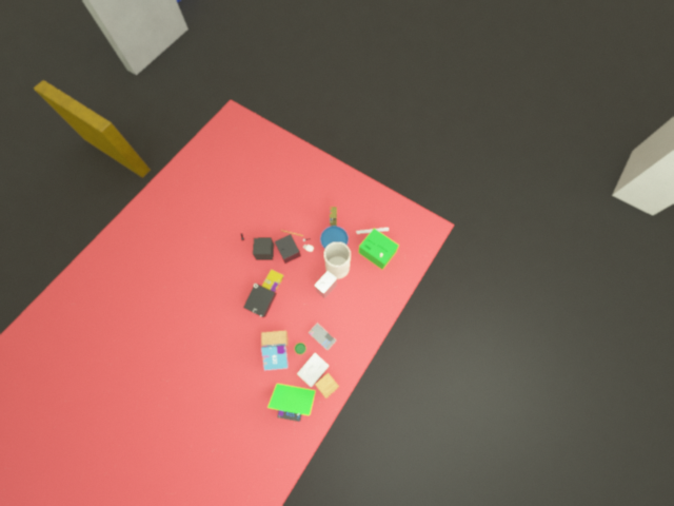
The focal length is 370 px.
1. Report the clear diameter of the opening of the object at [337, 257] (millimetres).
73
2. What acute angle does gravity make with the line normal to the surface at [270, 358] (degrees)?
34
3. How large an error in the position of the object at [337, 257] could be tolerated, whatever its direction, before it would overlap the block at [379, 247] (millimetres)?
47
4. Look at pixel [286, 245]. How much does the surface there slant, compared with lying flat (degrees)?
1
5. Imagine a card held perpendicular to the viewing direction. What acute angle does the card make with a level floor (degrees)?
21
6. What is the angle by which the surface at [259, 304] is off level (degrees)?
14
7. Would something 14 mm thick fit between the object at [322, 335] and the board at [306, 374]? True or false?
true
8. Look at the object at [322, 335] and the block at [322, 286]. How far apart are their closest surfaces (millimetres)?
80
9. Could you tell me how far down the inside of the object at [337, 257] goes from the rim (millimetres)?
115
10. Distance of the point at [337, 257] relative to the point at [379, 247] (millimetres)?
143
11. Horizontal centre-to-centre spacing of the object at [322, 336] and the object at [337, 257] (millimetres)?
228
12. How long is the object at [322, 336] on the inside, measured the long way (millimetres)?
73
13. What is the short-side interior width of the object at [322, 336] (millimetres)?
34
